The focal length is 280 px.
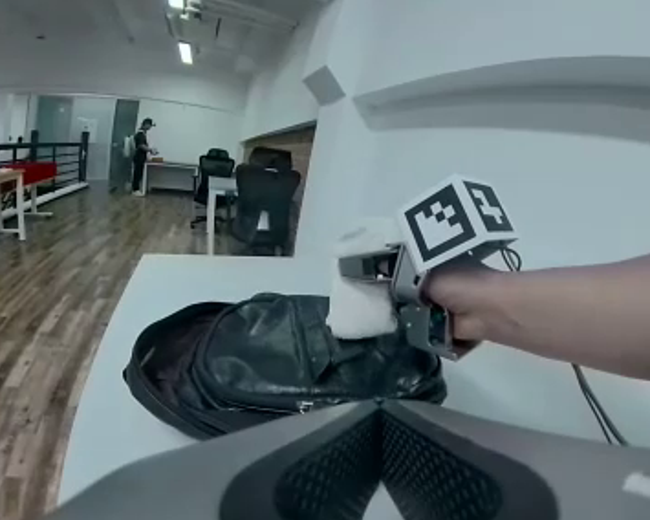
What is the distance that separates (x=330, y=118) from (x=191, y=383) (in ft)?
5.474

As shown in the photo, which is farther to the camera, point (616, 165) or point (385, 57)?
point (385, 57)

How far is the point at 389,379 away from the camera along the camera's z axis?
274 millimetres

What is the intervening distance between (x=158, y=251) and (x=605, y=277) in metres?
3.230

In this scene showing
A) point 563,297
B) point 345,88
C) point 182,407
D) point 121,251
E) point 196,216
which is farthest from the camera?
point 196,216

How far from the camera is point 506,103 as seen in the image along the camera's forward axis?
29.47 inches

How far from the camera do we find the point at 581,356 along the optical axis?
13.9 cm

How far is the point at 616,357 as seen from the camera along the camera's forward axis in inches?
4.58

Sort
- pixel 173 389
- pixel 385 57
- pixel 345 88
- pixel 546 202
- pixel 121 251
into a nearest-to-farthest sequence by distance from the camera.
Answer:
pixel 173 389 → pixel 546 202 → pixel 385 57 → pixel 345 88 → pixel 121 251

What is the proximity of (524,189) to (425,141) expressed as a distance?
1.772 ft

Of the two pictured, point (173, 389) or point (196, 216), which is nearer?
point (173, 389)

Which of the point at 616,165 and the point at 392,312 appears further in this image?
the point at 616,165

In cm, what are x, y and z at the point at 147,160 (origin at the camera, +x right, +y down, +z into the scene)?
(-348.2, -191.3, 495.7)

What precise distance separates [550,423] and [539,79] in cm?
91.8

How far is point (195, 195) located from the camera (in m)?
3.838

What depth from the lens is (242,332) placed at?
1.219 feet

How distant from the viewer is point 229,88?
5222 mm

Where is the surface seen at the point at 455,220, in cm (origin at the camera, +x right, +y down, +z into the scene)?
(10.1, -3.2, 20.0)

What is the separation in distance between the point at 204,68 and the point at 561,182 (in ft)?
21.141

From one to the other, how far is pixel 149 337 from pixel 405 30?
4.725 ft

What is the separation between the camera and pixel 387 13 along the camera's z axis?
3.771 ft

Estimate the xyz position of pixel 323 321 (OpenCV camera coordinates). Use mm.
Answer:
(-4, 85, 379)

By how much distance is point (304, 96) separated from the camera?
233.2 cm
